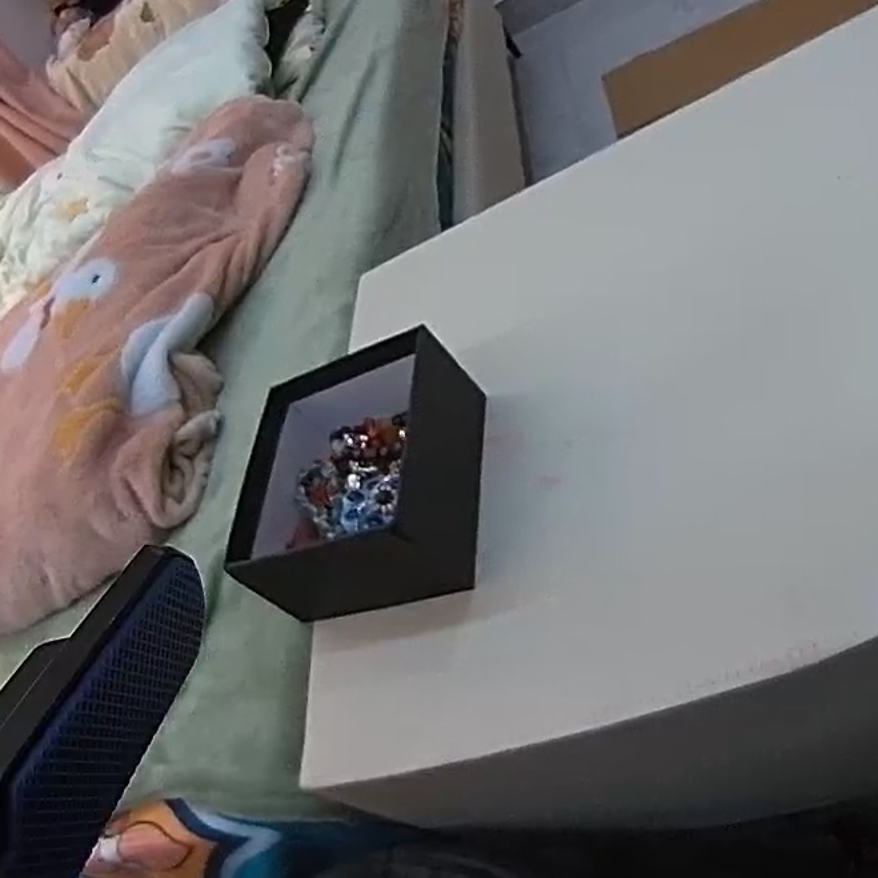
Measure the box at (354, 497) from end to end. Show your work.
Real span ≈ 13.3 cm
Opposite edges: (347, 616), (364, 347)
Apparent span = √((364 − 347)² + (616 − 347)²) = 270 px
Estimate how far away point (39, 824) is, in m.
0.06
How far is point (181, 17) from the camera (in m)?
1.78
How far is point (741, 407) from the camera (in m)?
0.34
